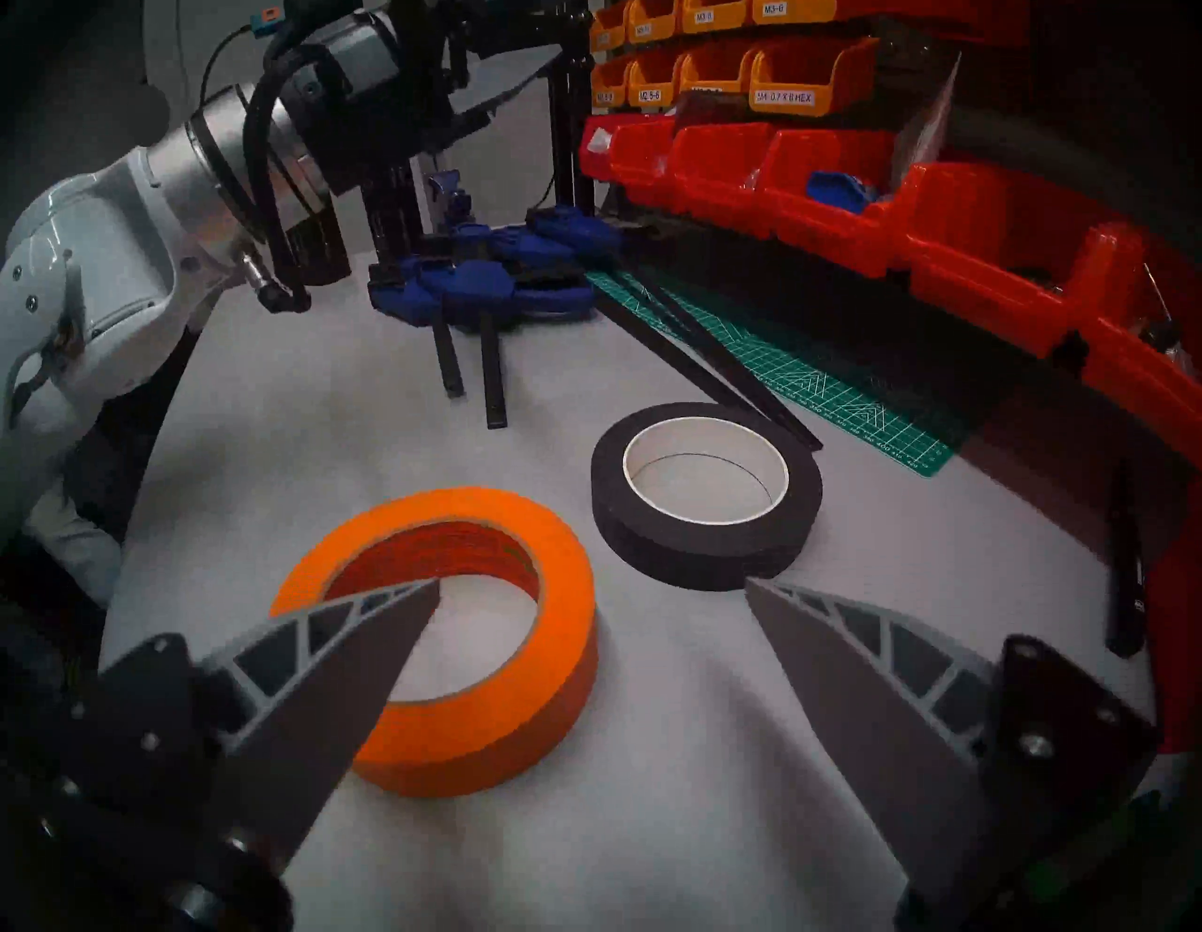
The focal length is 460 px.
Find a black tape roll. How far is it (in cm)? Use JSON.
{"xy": [695, 555], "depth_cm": 18.3}
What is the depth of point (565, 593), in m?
0.155
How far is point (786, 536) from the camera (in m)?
0.185
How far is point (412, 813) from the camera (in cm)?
13.3
